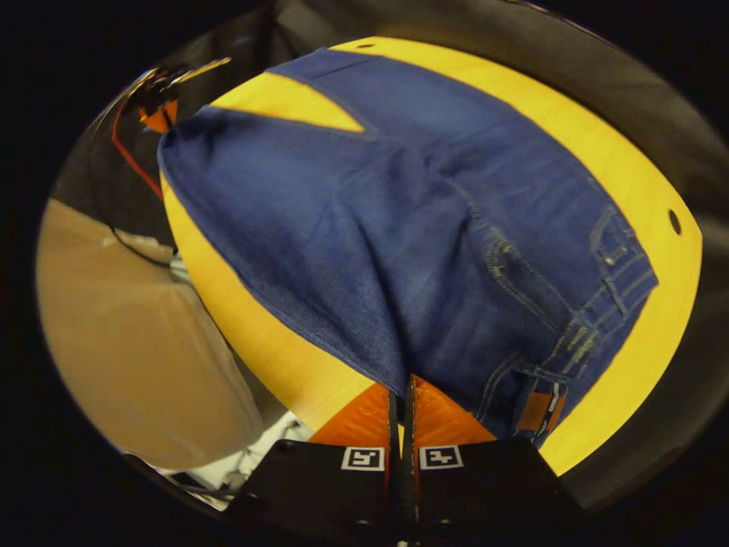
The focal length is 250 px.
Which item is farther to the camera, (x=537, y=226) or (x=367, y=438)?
(x=537, y=226)

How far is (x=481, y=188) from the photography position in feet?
0.611

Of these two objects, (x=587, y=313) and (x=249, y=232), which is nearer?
(x=587, y=313)

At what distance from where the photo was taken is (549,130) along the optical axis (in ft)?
0.673

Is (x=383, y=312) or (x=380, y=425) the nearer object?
(x=380, y=425)

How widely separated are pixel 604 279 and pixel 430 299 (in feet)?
0.589

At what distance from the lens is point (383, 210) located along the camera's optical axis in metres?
0.193

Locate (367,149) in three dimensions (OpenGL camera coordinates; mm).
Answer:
(-2, 143, -217)

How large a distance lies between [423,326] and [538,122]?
354mm

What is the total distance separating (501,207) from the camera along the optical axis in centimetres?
17.9

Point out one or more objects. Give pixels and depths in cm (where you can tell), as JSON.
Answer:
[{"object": "waistband", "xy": [613, 282]}, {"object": "jeans", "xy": [386, 227], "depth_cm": 19.1}]

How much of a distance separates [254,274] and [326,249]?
0.235ft

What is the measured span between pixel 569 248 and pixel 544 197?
60 millimetres

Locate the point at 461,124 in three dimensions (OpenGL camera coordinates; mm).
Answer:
(97, 188, -203)

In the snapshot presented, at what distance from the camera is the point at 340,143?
22.6 cm

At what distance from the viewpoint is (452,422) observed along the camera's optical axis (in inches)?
3.38

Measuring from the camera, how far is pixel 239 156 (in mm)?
259

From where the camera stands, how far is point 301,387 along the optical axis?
0.217 m
